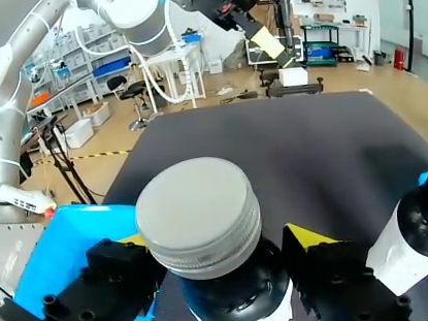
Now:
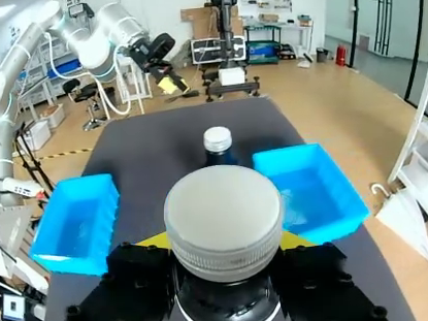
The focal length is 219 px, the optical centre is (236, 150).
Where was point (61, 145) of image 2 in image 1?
[103, 144]
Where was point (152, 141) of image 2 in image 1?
[222, 145]
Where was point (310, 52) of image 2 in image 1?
[369, 54]
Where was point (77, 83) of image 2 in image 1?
[124, 80]
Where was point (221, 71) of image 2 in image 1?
[281, 71]
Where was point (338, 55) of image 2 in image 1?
[396, 58]
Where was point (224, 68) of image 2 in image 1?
[284, 68]
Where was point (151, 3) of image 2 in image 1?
hidden
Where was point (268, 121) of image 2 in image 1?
[385, 122]
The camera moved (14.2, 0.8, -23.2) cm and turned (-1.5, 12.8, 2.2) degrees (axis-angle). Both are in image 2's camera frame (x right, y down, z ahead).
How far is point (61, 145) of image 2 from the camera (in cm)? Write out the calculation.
Same point in image 1: (103, 144)
Lens distortion: too large to triangulate
Depth ≈ 201.7 cm
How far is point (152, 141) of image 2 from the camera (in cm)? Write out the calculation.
Same point in image 1: (222, 145)
Lens distortion: too large to triangulate
Depth ≈ 66.1 cm
